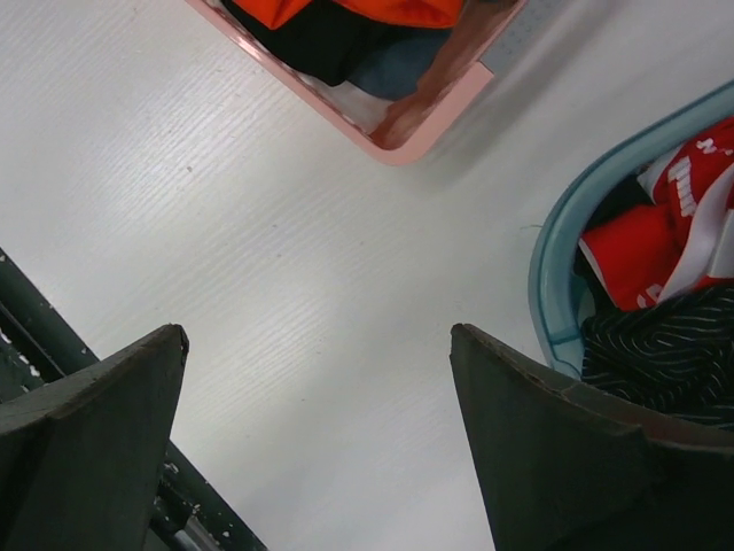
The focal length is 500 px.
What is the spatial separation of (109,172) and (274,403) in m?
0.204

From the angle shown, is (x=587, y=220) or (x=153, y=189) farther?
(x=153, y=189)

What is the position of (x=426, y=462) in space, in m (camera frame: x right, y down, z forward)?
(0.043, 0.139, 0.373)

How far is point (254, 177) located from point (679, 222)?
0.245 metres

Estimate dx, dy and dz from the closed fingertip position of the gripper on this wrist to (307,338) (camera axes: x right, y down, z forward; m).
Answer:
(-0.027, 0.028, 0.205)

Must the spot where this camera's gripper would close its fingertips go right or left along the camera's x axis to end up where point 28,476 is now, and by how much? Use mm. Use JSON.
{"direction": "left", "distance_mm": 33}

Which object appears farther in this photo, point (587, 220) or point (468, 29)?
point (468, 29)

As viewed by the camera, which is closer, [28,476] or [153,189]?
[28,476]

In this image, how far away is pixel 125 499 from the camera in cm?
9.9

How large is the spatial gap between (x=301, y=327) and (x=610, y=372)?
0.194 metres

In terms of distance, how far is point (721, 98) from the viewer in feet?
0.798

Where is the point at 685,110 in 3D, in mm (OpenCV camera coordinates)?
(149, -77, 246)

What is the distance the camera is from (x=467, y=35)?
293mm

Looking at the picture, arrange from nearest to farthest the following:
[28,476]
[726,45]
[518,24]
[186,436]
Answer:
[28,476], [518,24], [726,45], [186,436]

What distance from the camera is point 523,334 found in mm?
352

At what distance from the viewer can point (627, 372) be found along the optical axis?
0.843ft

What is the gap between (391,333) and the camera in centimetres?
35.3

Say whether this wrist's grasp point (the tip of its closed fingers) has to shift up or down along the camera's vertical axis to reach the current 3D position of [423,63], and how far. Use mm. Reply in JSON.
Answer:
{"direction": "up", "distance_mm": 135}

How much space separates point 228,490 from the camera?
14.98 inches

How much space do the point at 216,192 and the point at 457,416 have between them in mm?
234

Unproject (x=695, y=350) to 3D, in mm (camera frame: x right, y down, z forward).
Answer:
(156, 36, 251)

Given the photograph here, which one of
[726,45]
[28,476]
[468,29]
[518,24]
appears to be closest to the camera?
[28,476]

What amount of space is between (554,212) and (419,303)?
12.0cm

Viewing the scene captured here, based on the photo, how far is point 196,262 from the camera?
344mm

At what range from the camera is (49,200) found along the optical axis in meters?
0.336

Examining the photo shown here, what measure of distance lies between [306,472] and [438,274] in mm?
181

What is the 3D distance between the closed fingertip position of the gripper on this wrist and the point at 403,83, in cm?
18.4
